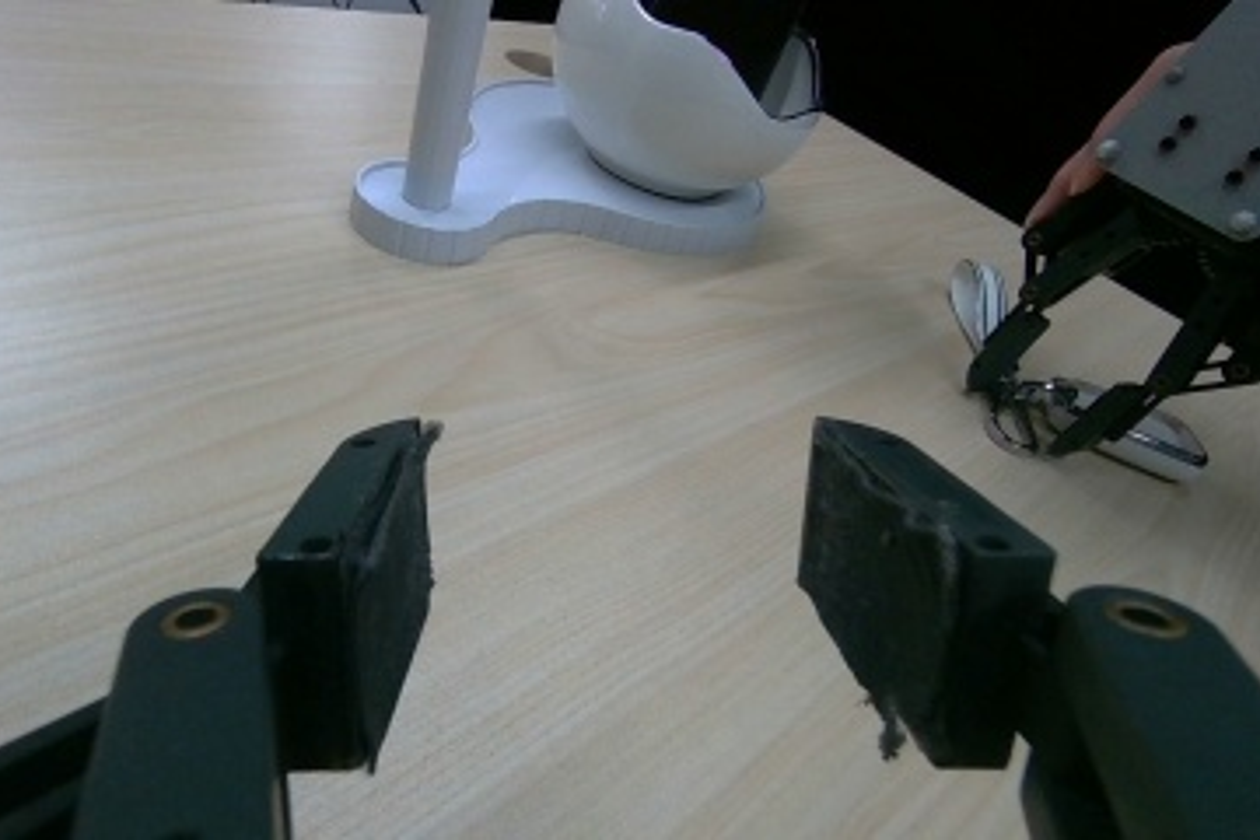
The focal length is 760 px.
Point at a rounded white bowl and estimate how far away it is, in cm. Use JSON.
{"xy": [677, 131], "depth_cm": 33.4}
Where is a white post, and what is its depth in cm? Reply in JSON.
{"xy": [435, 124], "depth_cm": 28.6}
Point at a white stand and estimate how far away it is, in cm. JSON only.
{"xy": [512, 183], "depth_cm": 34.2}
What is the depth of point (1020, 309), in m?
0.335
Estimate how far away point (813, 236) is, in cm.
43.6
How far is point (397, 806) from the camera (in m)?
0.150
